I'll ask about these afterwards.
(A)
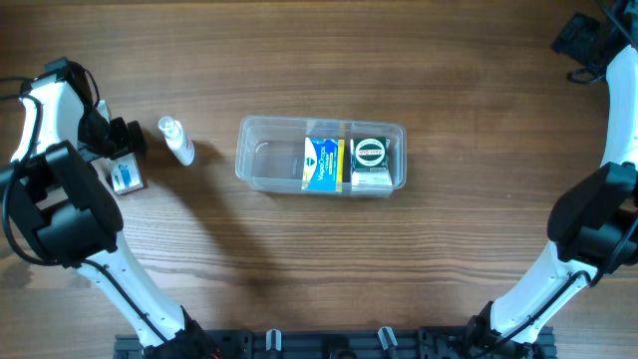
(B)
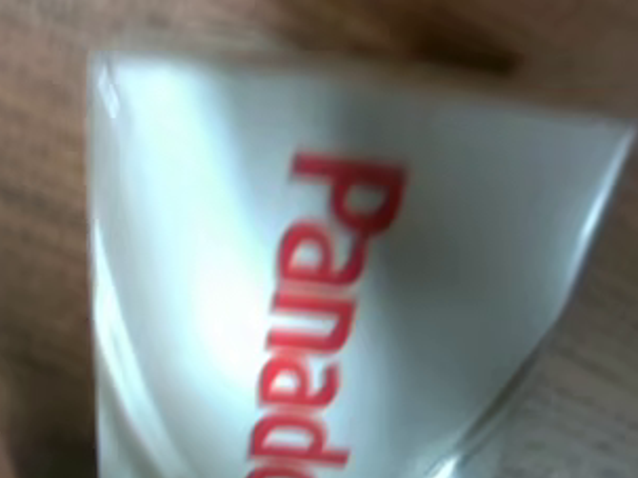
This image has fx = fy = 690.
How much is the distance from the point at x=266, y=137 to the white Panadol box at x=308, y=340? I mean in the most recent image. About 22 mm apart.
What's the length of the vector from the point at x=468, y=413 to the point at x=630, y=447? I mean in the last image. Somewhere around 52 mm.
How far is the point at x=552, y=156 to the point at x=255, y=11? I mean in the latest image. Around 41 mm, point to point.
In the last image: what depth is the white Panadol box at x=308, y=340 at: It's roughly 72 mm from the lens.
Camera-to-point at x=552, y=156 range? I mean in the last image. It's about 65 mm away.
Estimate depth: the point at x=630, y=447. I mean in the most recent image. The point at x=630, y=447 sits about 114 mm away.
